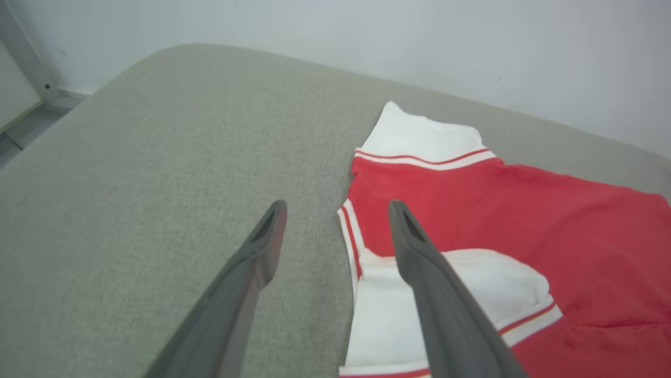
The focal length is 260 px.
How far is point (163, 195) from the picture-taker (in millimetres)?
201

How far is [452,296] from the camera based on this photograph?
0.061 meters

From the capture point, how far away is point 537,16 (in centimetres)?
45.8

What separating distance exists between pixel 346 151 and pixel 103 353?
8.88 inches

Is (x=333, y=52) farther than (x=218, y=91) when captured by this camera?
Yes

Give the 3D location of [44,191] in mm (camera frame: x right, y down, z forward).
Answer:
(-228, 9, 191)

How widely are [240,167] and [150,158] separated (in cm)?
7.9

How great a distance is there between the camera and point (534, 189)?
257 millimetres

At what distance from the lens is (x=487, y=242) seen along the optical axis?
204mm

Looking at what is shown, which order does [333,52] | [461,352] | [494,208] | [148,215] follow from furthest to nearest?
[333,52] > [494,208] > [148,215] > [461,352]

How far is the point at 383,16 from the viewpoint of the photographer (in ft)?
1.588

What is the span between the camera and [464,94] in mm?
583

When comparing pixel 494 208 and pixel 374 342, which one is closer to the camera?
pixel 374 342

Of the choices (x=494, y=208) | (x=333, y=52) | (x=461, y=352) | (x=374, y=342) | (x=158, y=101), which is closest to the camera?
(x=461, y=352)

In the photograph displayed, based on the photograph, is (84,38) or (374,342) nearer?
(374,342)

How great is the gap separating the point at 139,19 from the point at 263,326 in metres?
0.673

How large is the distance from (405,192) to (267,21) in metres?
0.477

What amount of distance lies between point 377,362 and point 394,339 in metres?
0.016

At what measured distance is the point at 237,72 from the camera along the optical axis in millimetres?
338

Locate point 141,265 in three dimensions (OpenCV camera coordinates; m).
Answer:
(-0.127, 0.056, 0.167)

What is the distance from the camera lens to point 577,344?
159mm

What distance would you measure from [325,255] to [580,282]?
20.9cm

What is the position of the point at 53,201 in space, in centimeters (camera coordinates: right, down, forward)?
(-21.3, 1.7, 18.6)
